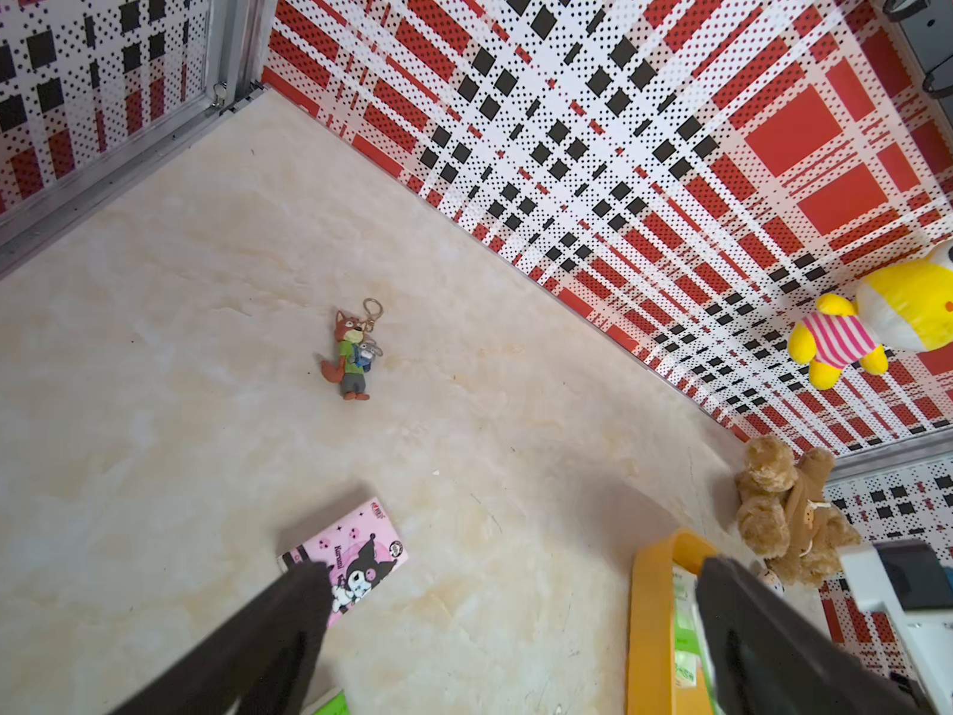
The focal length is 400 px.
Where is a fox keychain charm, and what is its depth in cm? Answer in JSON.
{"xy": [358, 351], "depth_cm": 36.7}
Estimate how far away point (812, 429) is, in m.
0.822
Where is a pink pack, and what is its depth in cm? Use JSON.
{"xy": [358, 544], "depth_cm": 29.1}
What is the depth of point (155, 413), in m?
0.276
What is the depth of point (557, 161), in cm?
51.7
